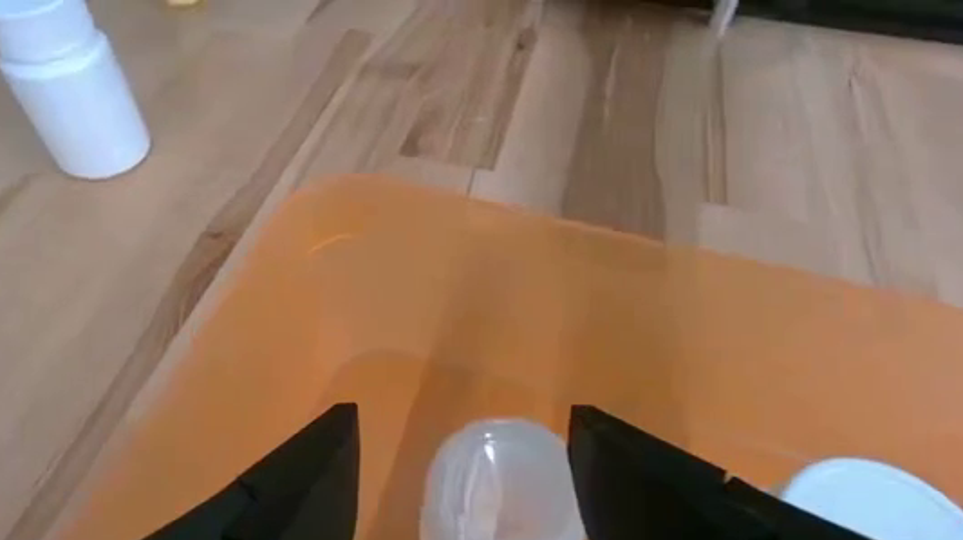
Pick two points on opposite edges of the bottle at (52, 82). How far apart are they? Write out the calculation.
Real span: about 4.0 cm
Endpoints: (16, 100), (113, 55)
Span in the image = sqrt((113 - 16)^2 + (100 - 55)^2) = 107 px
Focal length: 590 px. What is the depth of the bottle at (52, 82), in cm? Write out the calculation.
Distance = focal length * real span / span in the image = 590 * 4.0 / 107 = 22.1 cm
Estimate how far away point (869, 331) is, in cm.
14.1
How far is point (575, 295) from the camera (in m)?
0.161
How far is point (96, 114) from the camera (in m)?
0.232
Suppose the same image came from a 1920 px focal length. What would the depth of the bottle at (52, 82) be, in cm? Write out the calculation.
Distance = focal length * real span / span in the image = 1920 * 4.0 / 107 = 71.8 cm
